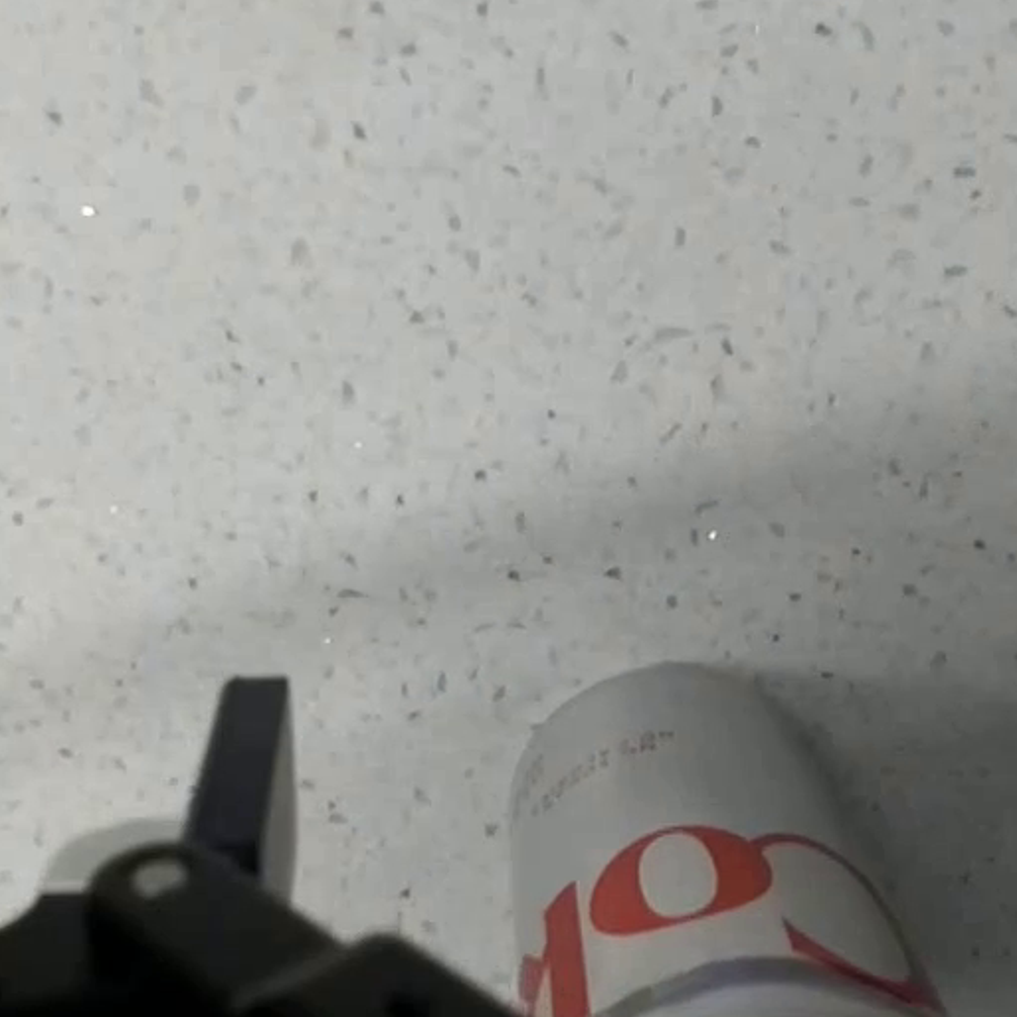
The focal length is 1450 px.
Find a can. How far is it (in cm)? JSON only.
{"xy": [701, 913], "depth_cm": 19.0}
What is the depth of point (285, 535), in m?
0.25
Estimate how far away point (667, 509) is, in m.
0.25
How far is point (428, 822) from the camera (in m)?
0.27
